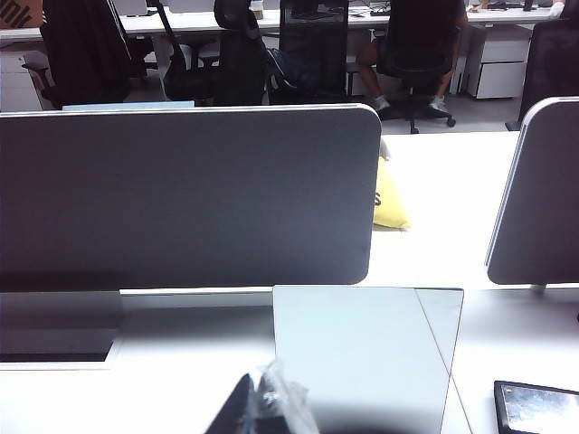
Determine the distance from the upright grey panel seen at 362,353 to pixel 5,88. about 139.0 inches
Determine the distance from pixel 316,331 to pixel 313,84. about 109.6 inches
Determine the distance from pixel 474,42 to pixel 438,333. about 164.3 inches
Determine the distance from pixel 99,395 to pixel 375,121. about 21.8 inches
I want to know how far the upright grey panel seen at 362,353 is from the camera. about 18.0 inches
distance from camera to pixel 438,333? about 17.4 inches
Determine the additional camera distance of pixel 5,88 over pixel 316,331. about 100.9 inches
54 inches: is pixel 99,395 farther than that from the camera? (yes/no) no
